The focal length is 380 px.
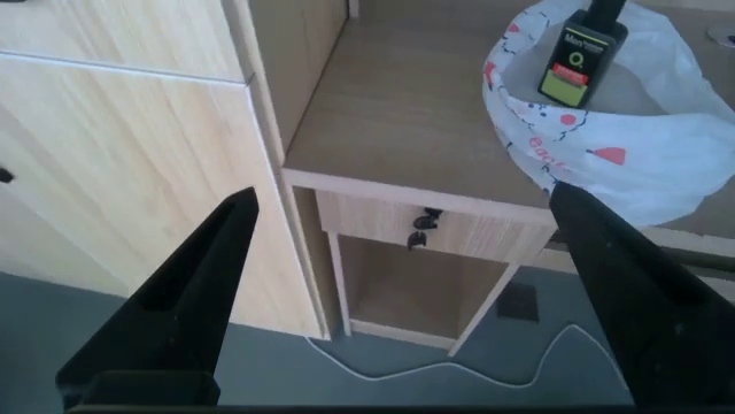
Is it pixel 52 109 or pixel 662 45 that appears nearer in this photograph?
pixel 52 109

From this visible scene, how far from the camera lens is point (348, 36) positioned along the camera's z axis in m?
0.573

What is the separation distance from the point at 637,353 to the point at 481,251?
0.440 metres

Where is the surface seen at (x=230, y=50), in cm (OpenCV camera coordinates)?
(-11.3, -13.8, 30.6)

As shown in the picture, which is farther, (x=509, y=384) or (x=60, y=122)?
(x=509, y=384)

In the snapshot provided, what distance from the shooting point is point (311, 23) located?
0.448 metres

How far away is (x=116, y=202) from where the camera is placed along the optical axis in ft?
1.805

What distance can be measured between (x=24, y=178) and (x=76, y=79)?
0.290 metres

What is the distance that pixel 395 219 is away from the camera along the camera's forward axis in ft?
1.582

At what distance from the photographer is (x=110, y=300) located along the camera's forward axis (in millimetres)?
1073

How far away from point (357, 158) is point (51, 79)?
1.042 ft

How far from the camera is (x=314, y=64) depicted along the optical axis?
1.584 ft

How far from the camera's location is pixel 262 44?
32.5 cm

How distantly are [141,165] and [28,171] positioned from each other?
206 mm

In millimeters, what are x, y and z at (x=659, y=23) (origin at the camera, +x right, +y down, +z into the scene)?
(365, -246, 469)

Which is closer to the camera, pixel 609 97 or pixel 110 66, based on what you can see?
pixel 110 66

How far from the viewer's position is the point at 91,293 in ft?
3.559
